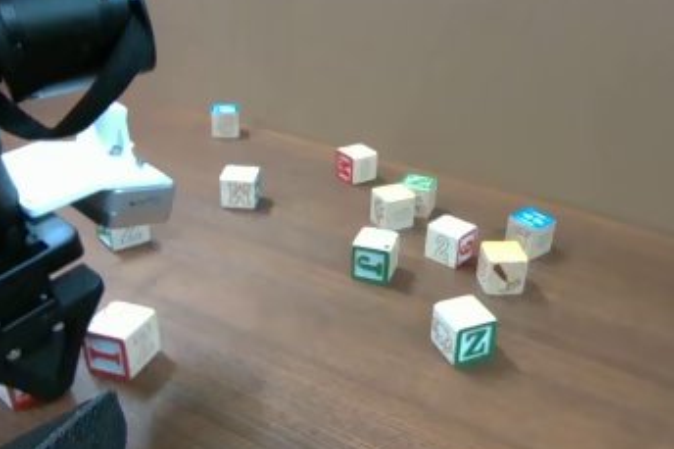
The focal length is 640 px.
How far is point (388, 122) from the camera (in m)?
0.703
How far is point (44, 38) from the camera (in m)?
0.236
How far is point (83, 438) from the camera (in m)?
0.083
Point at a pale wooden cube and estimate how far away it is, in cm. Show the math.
Position in the image: (502, 255)
Edge pixels: (502, 242), (502, 295)
Size in the image = 295 - 242 = 53 px
Physical size ≈ 4.0 cm
Depth = focal length * physical size / size in the image = 640 * 4.0 / 53 = 48.3 cm
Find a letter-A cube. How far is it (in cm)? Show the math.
Position in the image: (375, 246)
Edge pixels: (370, 283), (379, 230)
Size in the image = sqrt((379 - 370)^2 + (283 - 230)^2) = 54 px
Physical size ≈ 4.0 cm
Depth = focal length * physical size / size in the image = 640 * 4.0 / 54 = 47.4 cm
